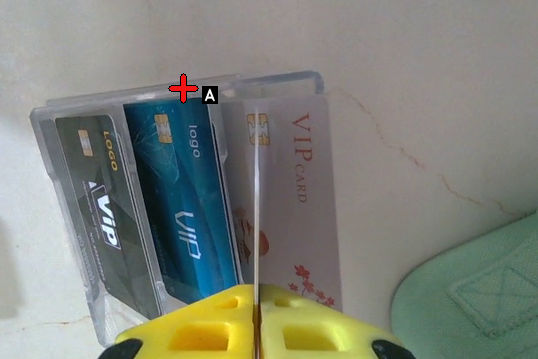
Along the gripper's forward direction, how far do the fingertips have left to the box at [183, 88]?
Approximately 9.1 centimetres.
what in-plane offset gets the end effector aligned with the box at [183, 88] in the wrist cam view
Left: 3.3 centimetres, up: 3.7 centimetres.
